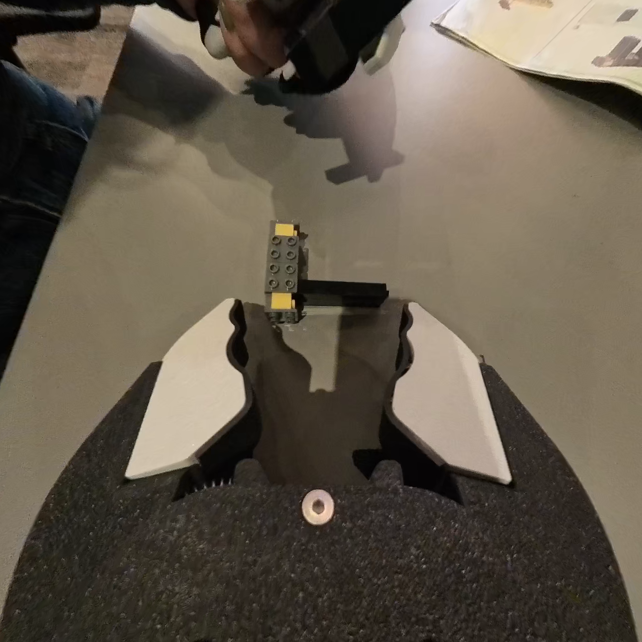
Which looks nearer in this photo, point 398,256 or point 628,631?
point 628,631

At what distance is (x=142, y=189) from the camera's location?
175 millimetres

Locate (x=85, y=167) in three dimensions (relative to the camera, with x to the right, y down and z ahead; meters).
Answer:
(-0.157, -0.102, 0.179)

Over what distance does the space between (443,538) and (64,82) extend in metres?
1.85

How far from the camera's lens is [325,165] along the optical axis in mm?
181

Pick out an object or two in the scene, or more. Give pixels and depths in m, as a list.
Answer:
- grey table [486, 243]: 0.164 m
- black bar [344, 292]: 0.137 m
- small build [283, 267]: 0.134 m
- open instruction booklet [555, 41]: 0.209 m

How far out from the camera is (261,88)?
20.1cm

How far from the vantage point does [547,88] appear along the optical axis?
200 millimetres

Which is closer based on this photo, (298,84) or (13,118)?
(298,84)

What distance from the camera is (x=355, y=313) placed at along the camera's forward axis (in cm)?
15.1

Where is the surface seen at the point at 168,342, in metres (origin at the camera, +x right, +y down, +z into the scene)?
(-0.083, 0.012, 0.147)

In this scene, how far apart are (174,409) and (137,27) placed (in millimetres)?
320

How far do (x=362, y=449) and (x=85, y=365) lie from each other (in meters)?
0.15

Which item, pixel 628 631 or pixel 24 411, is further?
pixel 24 411

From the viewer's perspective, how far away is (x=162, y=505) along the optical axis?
53 mm

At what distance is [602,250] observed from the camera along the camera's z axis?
6.37 inches

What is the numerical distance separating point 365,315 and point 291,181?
103mm

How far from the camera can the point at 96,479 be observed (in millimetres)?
57
